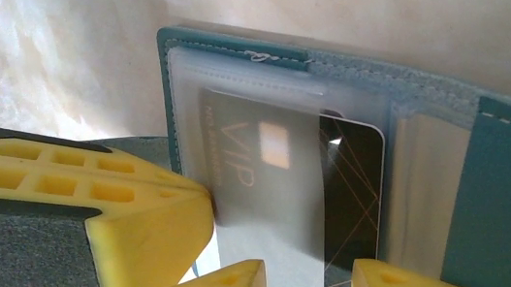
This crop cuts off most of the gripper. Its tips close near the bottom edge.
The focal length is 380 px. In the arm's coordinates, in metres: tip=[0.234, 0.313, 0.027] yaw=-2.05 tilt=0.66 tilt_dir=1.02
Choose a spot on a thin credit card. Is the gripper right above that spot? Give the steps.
Thin credit card: at (294, 176)
Going straight down, the gripper lands at: (331, 257)
Error right in the picture: about -0.012 m
Error up in the picture: about 0.019 m
Picture right, in the arm's axes = (cos(yaw), sin(yaw)) = (cos(-2.05), sin(-2.05)) = (-0.461, -0.887)
Picture up, in the arm's axes = (-sin(yaw), cos(yaw)) = (0.887, -0.461)
Move = error right * picture right + error up * picture up = -0.012 * (-0.461, -0.887) + 0.019 * (0.887, -0.461) = (0.022, 0.002) m
New position = tip + move = (0.234, 0.313) + (0.022, 0.002) = (0.256, 0.315) m
Distance to move = sqrt(0.022^2 + 0.002^2) = 0.022 m
Lined up (within 0.02 m)? 0.022 >= 0.02, so no
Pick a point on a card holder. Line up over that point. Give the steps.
Card holder: at (428, 114)
Going straight down, the gripper lands at: (331, 257)
Error right in the picture: about 0.019 m
Error up in the picture: about 0.044 m
Picture right, in the arm's axes = (cos(yaw), sin(yaw)) = (cos(-2.05), sin(-2.05)) = (-0.461, -0.887)
Picture up, in the arm's axes = (-sin(yaw), cos(yaw)) = (0.887, -0.461)
Move = error right * picture right + error up * picture up = 0.019 * (-0.461, -0.887) + 0.044 * (0.887, -0.461) = (0.030, -0.037) m
New position = tip + move = (0.234, 0.313) + (0.030, -0.037) = (0.264, 0.276) m
Distance to move = sqrt(0.030^2 + (-0.037)^2) = 0.048 m
Lined up to begin with (within 0.02 m)? 0.048 >= 0.02, so no
